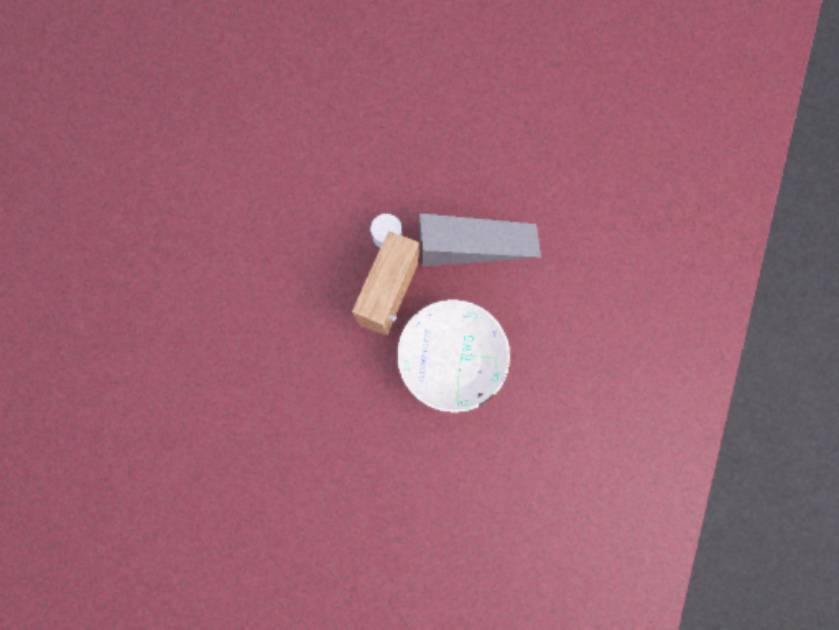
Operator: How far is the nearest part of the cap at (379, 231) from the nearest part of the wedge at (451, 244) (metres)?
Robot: about 0.022 metres
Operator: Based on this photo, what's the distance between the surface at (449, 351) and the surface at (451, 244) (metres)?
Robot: about 0.125 metres
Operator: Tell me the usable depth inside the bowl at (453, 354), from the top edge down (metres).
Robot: about 0.032 metres
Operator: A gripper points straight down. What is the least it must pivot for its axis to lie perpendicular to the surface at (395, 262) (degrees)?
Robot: about 0 deg
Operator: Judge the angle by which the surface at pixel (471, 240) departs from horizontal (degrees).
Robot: about 22 deg
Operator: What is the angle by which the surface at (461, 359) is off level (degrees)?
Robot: about 0 deg
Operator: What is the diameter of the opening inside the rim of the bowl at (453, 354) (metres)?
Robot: about 0.121 metres
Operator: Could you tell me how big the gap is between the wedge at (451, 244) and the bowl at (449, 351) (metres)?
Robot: about 0.055 metres
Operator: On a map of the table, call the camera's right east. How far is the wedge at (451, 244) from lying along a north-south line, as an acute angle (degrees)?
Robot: about 81 deg
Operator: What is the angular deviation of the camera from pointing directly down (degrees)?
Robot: about 12 deg
